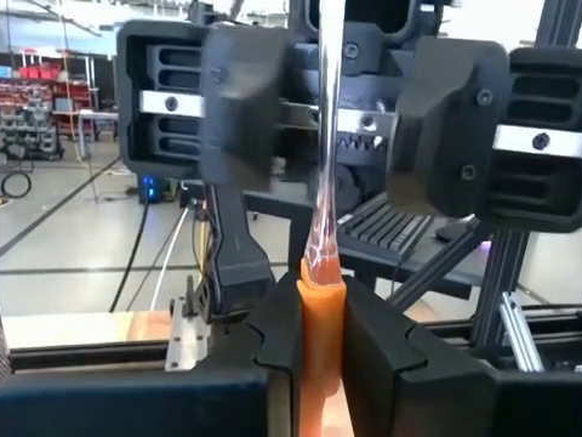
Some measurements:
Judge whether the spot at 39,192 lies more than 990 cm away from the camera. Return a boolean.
False
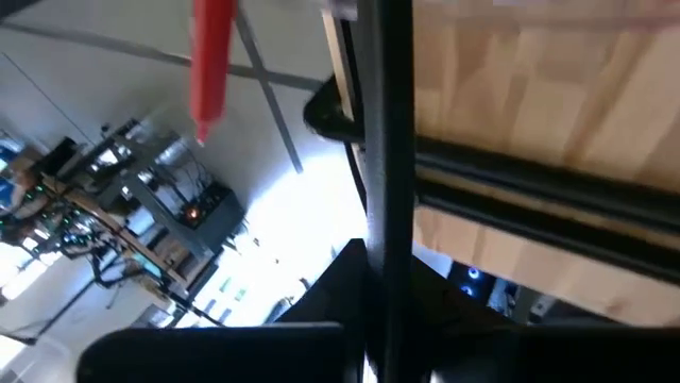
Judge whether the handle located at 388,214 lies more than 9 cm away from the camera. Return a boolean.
False
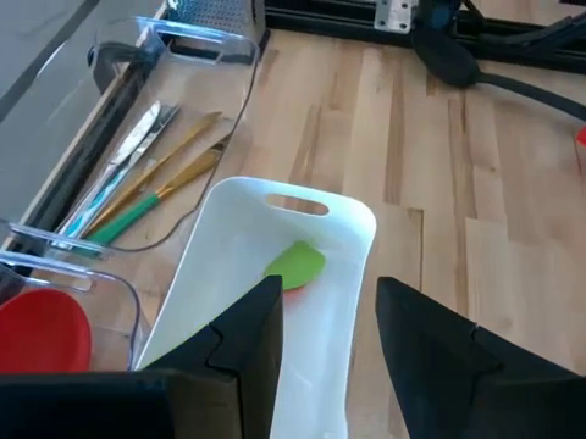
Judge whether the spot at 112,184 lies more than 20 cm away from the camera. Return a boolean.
True
